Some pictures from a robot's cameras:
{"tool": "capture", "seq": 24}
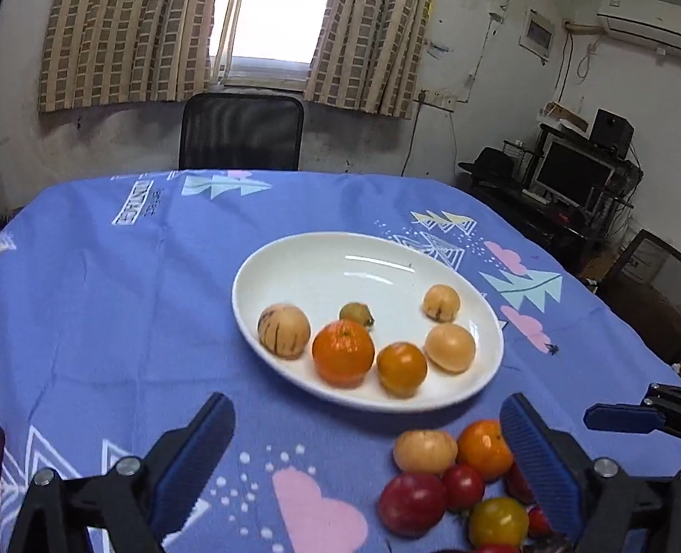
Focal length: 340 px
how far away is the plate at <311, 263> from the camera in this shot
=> approximately 38.0 centimeters
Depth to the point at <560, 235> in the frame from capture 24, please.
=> approximately 119.6 centimeters
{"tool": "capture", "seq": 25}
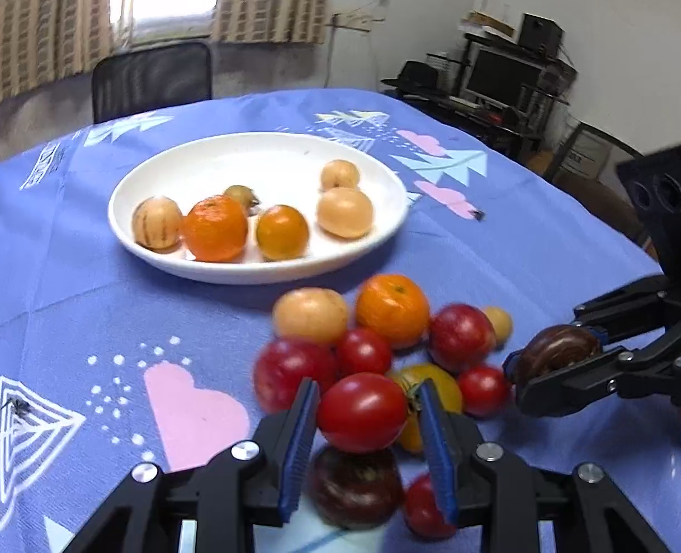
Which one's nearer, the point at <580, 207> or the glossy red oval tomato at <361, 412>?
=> the glossy red oval tomato at <361, 412>
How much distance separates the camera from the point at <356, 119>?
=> approximately 54.7 centimeters
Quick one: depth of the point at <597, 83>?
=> approximately 110.9 centimeters
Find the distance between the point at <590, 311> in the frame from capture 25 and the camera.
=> approximately 16.1 centimeters
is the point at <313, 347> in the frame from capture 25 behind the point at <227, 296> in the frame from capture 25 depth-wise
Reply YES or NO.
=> NO
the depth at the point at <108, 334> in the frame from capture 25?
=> approximately 17.7 centimeters
